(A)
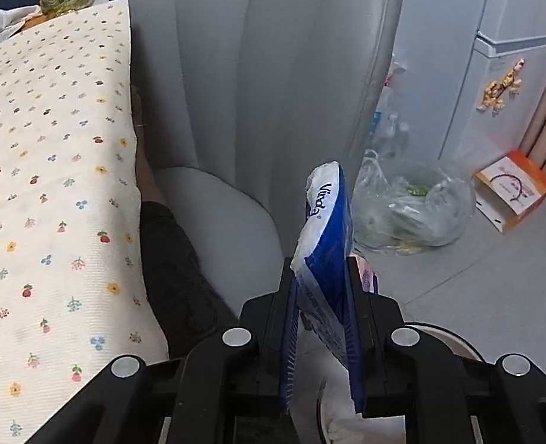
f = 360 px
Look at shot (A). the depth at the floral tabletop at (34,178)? I'd estimate 0.214 meters.
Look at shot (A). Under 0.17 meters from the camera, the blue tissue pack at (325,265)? yes
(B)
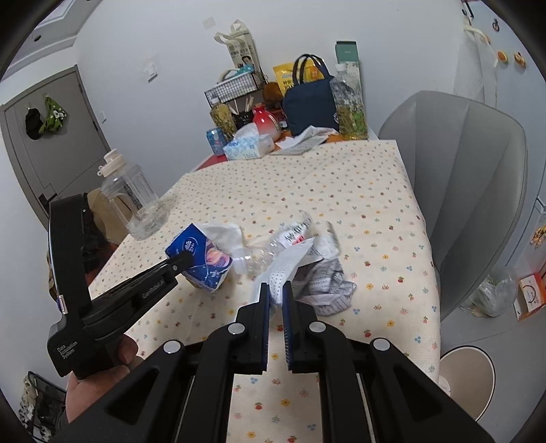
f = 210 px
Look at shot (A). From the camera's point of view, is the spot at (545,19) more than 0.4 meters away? yes
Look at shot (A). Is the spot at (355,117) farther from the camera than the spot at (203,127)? no
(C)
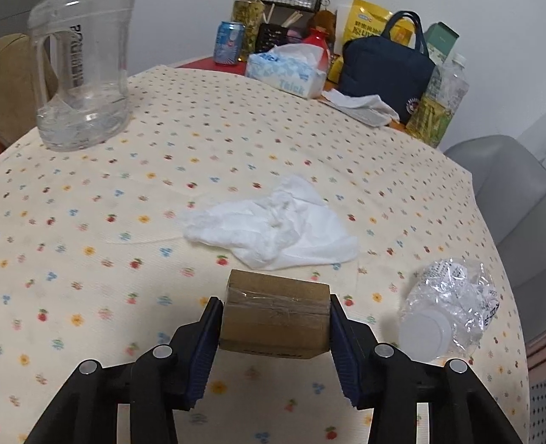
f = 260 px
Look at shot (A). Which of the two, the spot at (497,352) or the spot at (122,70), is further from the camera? The spot at (497,352) lies farther out.
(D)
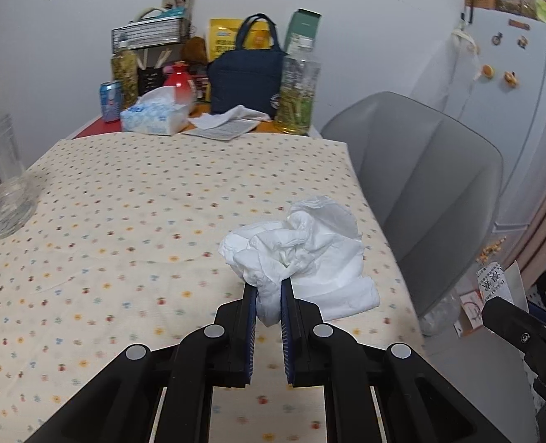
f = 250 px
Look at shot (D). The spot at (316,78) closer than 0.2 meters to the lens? no
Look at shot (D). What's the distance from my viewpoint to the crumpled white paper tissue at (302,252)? Maybe 0.126 meters.
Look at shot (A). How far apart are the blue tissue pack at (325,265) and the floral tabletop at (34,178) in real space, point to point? 0.215 meters or so.
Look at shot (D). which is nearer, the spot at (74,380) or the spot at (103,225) Should be the spot at (74,380).
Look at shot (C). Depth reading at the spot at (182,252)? The spot at (182,252) sits about 0.163 meters away.
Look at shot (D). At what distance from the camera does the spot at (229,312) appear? 0.094 meters.
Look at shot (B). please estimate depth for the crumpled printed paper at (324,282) Depth: 0.189 meters.
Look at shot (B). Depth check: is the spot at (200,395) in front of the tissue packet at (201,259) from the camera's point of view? yes
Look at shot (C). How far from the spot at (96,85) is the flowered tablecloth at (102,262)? ~0.192 meters
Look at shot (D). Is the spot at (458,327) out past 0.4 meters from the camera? yes
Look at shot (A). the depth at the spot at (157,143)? 0.598 meters from the camera.
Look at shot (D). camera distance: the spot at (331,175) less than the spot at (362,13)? yes
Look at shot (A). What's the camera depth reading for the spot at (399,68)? Looks like 0.970 meters.
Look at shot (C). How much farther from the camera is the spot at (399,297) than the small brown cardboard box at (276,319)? It's 0.079 meters deeper.
